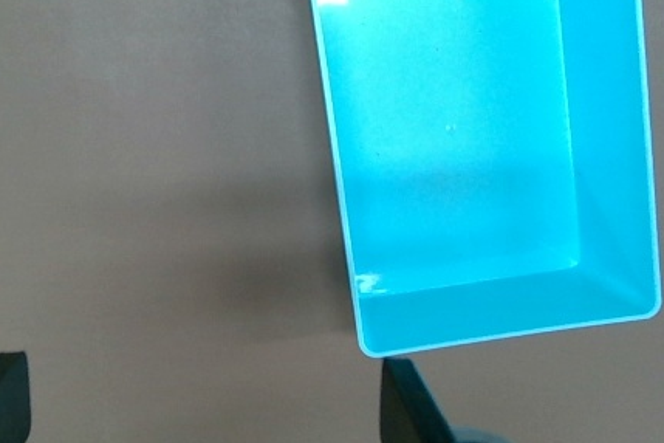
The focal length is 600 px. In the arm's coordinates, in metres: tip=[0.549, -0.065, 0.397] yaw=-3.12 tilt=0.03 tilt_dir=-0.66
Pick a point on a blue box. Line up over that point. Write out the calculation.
Blue box: pixel (613, 106)
Where the gripper would land: (245, 178)
Error right in the picture ≈ 0.299 m
Error up in the picture ≈ 0.066 m
Picture right, in the arm's axes = (cos(yaw), sin(yaw)) = (cos(-3.12), sin(-3.12)) = (-1.000, -0.022)
Picture up, in the arm's axes = (-sin(yaw), cos(yaw)) = (0.022, -1.000)
Move = error right · picture right + error up · picture up = 0.299 · (-1.000, -0.022) + 0.066 · (0.022, -1.000) = (-0.298, -0.073) m
Target = tip + move = (0.549, -0.065) + (-0.298, -0.073) = (0.251, -0.138) m
Distance to move = √((-0.298)² + (-0.073)²) = 0.307 m
Lined up already (within 0.02 m)? 0.307 ≥ 0.02, so no
